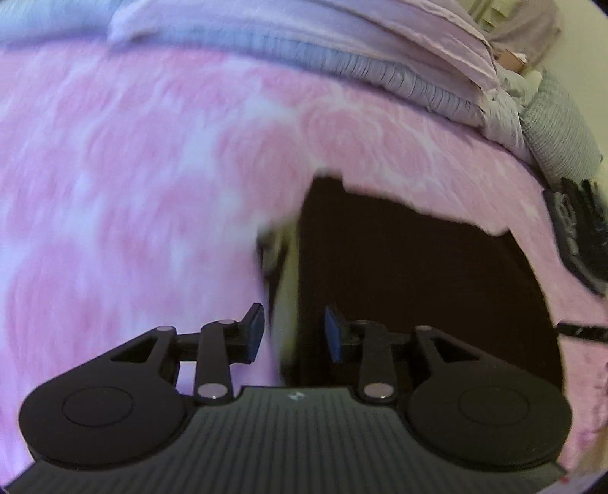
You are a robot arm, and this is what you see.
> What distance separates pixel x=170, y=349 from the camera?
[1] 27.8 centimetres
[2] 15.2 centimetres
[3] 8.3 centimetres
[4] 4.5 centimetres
3
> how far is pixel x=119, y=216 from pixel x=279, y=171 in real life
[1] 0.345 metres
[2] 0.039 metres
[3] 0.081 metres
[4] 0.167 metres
4
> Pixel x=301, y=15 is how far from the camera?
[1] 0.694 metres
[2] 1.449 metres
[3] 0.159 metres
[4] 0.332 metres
4
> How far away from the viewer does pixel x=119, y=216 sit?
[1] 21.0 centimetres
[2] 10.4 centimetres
1
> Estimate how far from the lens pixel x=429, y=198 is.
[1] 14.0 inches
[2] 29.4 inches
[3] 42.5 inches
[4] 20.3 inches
1
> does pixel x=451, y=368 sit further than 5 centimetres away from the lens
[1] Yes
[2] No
1
